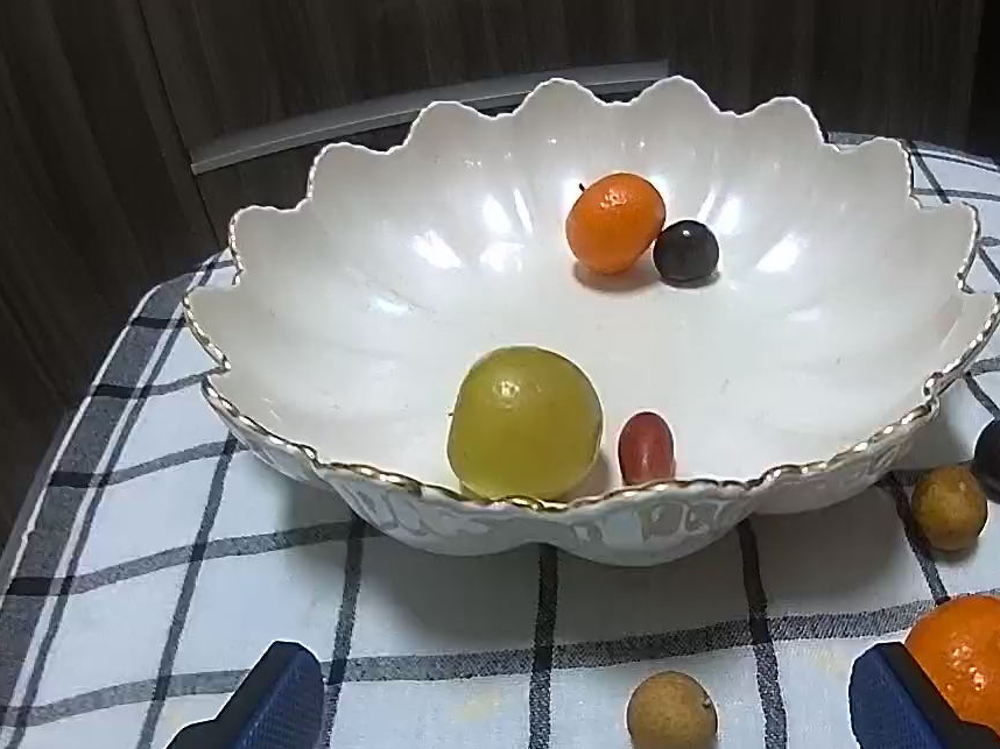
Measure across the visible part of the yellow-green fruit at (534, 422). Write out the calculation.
Actual size: about 4.3 cm
Edges: (451, 421), (602, 424)
Size in pixels = sqrt((602 - 451)^2 + (424 - 421)^2) = 151 px
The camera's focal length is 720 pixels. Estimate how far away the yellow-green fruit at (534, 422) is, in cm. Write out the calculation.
Distance = focal length * actual size / size in pixels = 720 * 4.3 / 151 = 20.5 cm
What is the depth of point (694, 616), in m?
0.201
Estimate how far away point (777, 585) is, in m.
0.206
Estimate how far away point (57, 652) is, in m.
0.195
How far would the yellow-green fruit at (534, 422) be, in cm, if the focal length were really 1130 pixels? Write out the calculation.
Distance = focal length * actual size / size in pixels = 1130 * 4.3 / 151 = 32.2 cm
